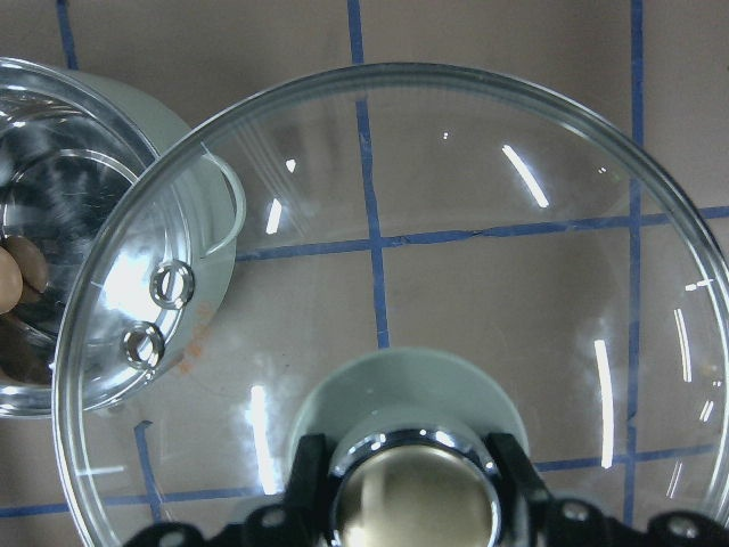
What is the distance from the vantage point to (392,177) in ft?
1.529

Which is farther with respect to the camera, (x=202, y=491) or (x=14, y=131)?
(x=202, y=491)

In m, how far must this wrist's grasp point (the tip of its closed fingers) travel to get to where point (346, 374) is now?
0.032

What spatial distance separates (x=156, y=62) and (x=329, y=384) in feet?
1.285

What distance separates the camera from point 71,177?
0.429 metres

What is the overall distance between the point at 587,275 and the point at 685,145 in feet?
0.455

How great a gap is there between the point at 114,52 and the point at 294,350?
0.985ft

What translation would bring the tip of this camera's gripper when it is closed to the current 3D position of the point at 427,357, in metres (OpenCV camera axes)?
(0.007, -0.032, 0.000)

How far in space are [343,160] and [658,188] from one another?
0.306 m

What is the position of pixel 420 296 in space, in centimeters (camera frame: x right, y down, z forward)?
(5.0, 2.1, 48.8)

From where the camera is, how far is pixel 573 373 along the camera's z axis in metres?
0.502

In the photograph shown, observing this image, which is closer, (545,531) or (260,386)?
(545,531)

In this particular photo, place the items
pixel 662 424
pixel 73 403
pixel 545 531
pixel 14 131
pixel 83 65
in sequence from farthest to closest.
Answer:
pixel 662 424 → pixel 83 65 → pixel 14 131 → pixel 73 403 → pixel 545 531

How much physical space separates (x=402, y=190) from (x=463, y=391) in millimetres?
332

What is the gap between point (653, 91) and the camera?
45.2cm

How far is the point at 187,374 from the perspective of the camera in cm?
50.5

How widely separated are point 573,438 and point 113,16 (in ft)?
1.846

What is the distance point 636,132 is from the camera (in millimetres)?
459

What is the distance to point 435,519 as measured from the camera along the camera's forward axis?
12.7 centimetres

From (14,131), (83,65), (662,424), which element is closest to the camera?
(14,131)

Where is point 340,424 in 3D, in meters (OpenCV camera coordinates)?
(-0.008, 0.044, 0.155)

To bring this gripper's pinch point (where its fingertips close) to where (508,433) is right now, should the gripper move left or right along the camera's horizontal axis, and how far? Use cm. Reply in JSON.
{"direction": "right", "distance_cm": 2.8}

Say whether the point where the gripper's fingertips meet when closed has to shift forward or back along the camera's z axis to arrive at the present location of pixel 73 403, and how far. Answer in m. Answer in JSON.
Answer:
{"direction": "forward", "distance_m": 0.036}

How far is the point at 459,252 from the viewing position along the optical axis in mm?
479

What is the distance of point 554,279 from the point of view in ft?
1.588

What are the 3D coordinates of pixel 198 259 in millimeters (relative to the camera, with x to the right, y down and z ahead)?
(-113, -10, 356)

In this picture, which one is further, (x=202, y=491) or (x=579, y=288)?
(x=202, y=491)
